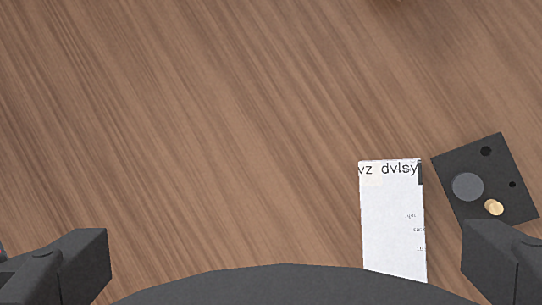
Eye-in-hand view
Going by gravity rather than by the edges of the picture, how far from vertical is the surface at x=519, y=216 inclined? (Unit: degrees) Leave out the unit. 90
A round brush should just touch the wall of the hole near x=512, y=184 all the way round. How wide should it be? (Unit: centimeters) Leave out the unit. 0.5
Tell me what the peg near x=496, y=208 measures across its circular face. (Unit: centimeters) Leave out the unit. 1.0
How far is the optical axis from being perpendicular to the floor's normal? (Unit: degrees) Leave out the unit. 73
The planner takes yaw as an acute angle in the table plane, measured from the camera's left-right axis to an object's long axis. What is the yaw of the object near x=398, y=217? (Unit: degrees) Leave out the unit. 87
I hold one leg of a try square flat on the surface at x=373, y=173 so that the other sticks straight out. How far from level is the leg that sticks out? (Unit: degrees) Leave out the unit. 90
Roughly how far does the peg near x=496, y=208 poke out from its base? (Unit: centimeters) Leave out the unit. 1.6
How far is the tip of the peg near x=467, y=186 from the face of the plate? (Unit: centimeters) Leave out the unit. 1.0
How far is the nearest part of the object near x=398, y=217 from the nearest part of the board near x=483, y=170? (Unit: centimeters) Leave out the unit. 0.8
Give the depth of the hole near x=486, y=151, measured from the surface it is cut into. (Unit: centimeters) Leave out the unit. 0.7
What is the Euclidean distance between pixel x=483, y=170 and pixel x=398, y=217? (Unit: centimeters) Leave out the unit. 7.8
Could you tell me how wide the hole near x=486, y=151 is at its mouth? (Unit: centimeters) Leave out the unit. 0.8
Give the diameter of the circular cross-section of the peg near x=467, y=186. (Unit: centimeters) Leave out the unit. 2.3
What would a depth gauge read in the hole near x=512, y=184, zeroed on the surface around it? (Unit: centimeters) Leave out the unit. 0.7
